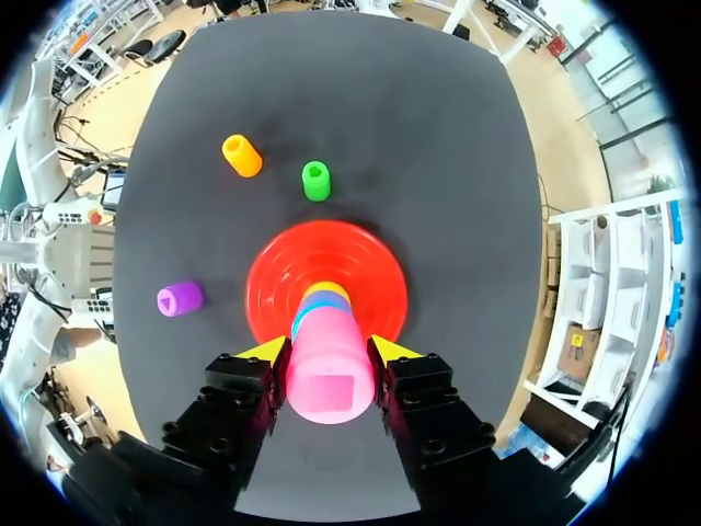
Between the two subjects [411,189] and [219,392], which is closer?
[219,392]

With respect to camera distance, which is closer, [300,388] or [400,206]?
[300,388]

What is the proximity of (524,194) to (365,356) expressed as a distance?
0.355 metres

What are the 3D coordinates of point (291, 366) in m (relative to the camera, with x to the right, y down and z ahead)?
(-0.018, 0.043, 0.081)

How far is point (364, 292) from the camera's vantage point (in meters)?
0.228

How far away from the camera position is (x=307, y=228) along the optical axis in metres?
0.229

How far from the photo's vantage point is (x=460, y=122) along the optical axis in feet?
0.848

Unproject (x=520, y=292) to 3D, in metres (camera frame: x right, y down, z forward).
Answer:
(0.270, 0.053, 0.259)

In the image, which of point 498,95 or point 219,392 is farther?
point 498,95

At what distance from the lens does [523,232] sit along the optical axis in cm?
26.0

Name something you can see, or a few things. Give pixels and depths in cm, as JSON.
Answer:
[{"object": "pink cylinder", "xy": [326, 374], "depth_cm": 7.3}]

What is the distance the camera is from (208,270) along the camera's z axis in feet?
0.806

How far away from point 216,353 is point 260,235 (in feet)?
0.527

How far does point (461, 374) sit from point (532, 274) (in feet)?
0.611

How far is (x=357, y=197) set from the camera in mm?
252

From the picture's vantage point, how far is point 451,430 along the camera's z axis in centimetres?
4.5

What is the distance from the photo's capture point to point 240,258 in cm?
24.7

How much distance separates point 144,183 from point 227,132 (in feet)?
0.503
